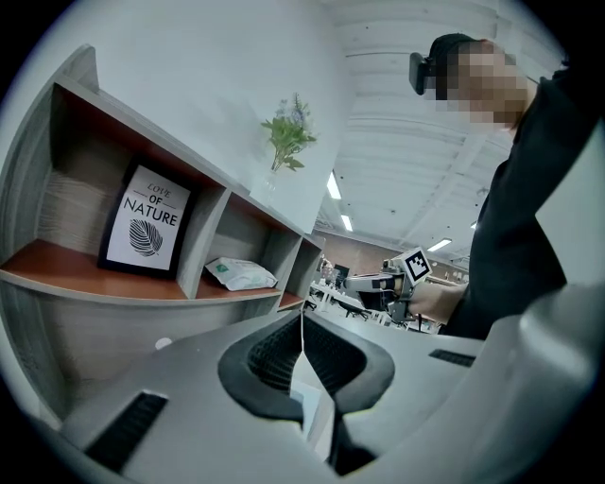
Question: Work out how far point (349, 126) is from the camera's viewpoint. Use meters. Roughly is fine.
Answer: Its depth is about 1.50 m.

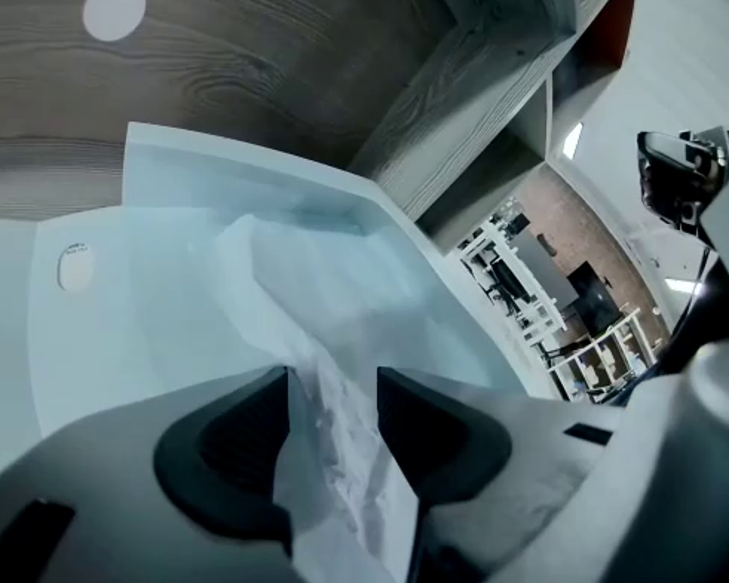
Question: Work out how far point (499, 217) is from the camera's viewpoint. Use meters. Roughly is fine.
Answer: Its depth is about 2.22 m.

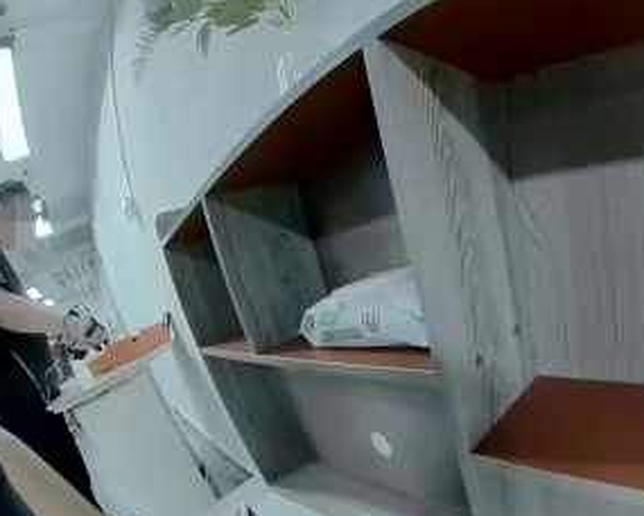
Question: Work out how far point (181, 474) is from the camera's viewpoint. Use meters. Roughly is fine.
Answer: Its depth is about 1.21 m.

